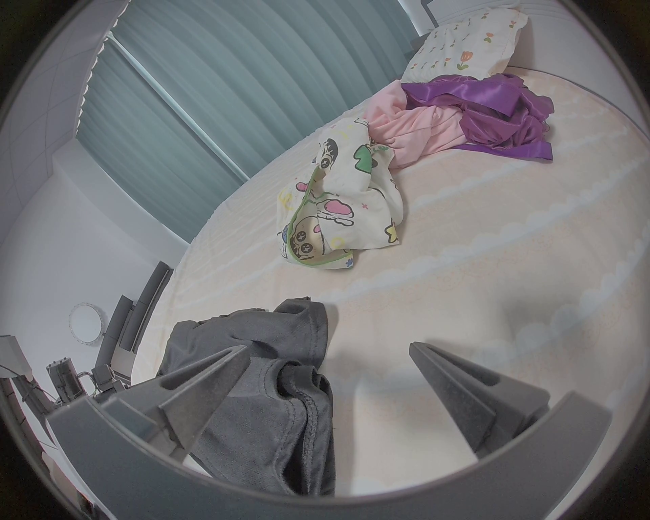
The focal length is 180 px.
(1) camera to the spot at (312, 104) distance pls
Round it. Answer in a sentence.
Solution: The camera is separated from the spot at (312, 104) by 101 cm.
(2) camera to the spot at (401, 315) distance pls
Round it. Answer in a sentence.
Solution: The camera is separated from the spot at (401, 315) by 12 cm.
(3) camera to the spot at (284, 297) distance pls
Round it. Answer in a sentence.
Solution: The camera is separated from the spot at (284, 297) by 20 cm.
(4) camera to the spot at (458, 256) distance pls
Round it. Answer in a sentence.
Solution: The camera is separated from the spot at (458, 256) by 12 cm.
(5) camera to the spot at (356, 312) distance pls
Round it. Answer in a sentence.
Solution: The camera is separated from the spot at (356, 312) by 14 cm.
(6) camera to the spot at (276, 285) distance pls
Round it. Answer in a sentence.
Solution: The camera is separated from the spot at (276, 285) by 22 cm.
